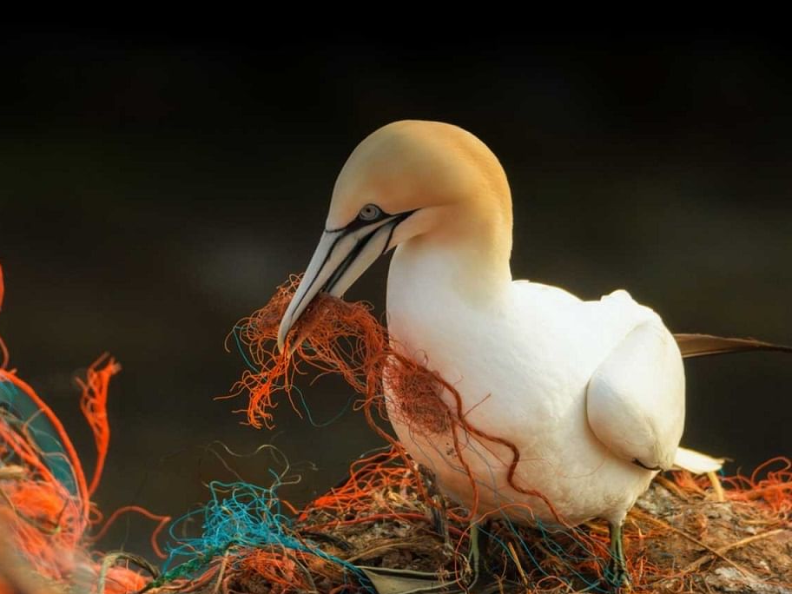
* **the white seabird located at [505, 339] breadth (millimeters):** 194
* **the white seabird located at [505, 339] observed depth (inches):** 55
